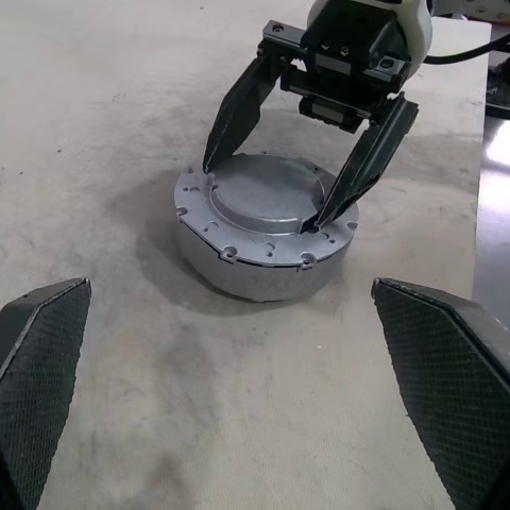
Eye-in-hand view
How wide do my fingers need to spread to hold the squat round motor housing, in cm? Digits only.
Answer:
8.6
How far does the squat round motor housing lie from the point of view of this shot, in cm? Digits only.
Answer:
19.5
